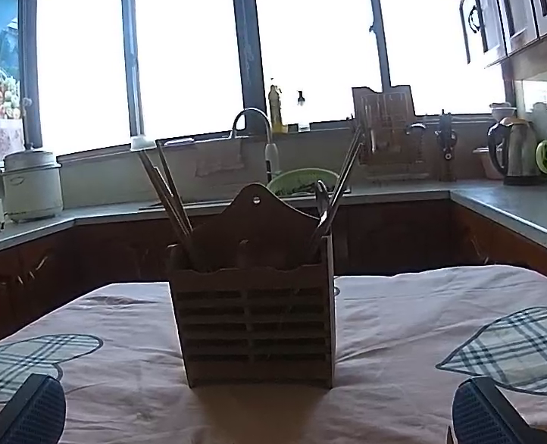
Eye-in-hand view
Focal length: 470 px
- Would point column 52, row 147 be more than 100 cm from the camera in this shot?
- Yes.
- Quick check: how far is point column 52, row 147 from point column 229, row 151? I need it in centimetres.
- 117.5 cm.
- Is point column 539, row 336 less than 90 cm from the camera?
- Yes.
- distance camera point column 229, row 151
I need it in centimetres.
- 218.9 cm.
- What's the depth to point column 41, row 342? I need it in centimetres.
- 56.0 cm.
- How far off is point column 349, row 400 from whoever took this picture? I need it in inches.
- 15.0 in.
